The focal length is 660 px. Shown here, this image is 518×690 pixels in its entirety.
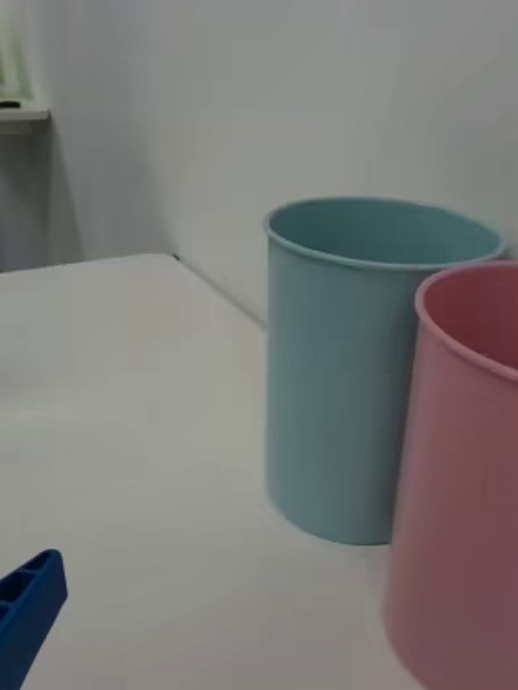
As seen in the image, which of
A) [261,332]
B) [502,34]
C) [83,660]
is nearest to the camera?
[83,660]

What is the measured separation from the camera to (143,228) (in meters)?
1.172

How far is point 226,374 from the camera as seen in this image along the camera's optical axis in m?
0.713

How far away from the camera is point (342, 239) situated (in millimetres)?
524

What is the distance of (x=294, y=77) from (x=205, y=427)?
1.165 ft

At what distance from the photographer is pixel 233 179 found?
32.48 inches

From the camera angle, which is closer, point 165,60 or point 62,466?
point 62,466

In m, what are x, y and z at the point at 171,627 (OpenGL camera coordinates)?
(-0.055, -0.180, -0.411)

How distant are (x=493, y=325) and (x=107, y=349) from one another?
1.584 ft

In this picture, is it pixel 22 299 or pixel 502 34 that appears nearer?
pixel 502 34

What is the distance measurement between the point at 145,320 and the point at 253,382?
201 millimetres

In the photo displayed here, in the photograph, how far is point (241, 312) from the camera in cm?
85.8

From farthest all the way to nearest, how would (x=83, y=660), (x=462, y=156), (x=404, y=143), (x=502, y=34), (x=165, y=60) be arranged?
(x=165, y=60)
(x=404, y=143)
(x=462, y=156)
(x=502, y=34)
(x=83, y=660)

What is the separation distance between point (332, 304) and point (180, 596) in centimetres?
22.0

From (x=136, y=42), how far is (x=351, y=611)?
0.895 m

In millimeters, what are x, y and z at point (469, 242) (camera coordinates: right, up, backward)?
(156, 76, -481)

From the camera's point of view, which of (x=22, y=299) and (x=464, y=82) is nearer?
(x=464, y=82)

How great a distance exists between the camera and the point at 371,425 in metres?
0.429

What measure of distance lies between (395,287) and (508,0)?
210 mm

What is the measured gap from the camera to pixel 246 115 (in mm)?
759

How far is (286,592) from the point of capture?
1.437ft

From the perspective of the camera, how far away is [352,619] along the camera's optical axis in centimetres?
41.7

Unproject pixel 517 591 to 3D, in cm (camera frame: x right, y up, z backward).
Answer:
(12.7, -12.1, -30.6)
